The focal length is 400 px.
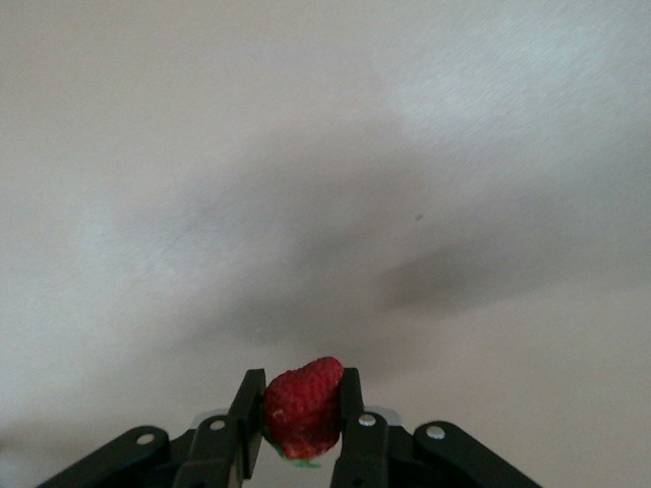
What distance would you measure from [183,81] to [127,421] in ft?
0.767

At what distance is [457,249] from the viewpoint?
0.664ft

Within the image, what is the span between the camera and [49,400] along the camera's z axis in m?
0.288

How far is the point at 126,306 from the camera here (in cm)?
25.2

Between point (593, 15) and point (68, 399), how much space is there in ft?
1.266

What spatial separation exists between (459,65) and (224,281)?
0.169 m

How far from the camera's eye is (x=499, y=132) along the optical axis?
18.4 cm

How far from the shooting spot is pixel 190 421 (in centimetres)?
26.7

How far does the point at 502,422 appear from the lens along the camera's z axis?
0.222 meters

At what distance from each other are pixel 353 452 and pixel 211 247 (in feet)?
0.523

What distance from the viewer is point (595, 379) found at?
0.675ft

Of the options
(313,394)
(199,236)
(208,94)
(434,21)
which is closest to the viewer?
(313,394)

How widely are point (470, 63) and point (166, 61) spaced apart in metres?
0.153

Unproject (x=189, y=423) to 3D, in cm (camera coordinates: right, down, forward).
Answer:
(-9.5, 12.2, 26.8)

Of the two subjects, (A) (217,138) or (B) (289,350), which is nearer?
(A) (217,138)

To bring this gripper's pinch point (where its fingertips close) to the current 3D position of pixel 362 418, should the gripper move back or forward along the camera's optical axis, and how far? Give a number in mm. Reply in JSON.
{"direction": "back", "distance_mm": 47}

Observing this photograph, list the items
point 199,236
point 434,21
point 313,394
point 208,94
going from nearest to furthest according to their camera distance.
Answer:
point 313,394, point 434,21, point 208,94, point 199,236

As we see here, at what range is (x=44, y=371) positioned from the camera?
28.1cm

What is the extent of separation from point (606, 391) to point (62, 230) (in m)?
0.329

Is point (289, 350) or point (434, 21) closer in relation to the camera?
point (434, 21)

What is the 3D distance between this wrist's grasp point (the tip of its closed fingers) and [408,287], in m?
0.082

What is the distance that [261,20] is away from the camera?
19.2 centimetres

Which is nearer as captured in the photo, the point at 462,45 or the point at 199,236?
the point at 462,45

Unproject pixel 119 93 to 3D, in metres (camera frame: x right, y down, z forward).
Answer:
(-0.115, -0.084, 0.215)

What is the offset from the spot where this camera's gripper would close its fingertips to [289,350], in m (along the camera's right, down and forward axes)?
(-0.012, 0.003, 0.073)

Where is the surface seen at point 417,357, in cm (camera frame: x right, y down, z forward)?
(5.1, 6.3, 22.2)

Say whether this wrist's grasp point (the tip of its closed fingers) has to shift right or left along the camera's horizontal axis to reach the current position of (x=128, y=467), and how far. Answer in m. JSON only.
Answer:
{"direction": "left", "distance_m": 0.039}
